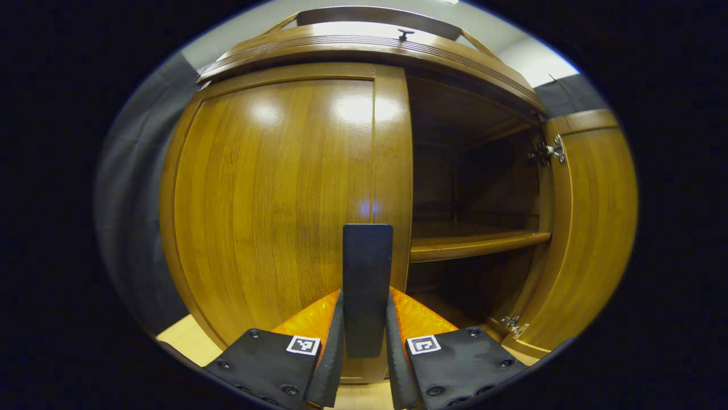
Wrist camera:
Tell me if pixel (347,298) is farther away than pixel (421,283).

No

Could you estimate how far pixel (246,203) is from the camera? Answer in centimeters.

13.2 centimetres

the depth at pixel (481,300)? Answer in centimeters.

32.5 centimetres

Give the depth of pixel (395,99) relative to the camera. Answer in centimeters.

14.2 centimetres

Please compare pixel (418,288) and pixel (273,191) and say which is nearer to the camera.

Pixel (273,191)

Tell me how far it is between pixel (418,288) and pixel (481,300). Answer in centimeters.

23.4 centimetres

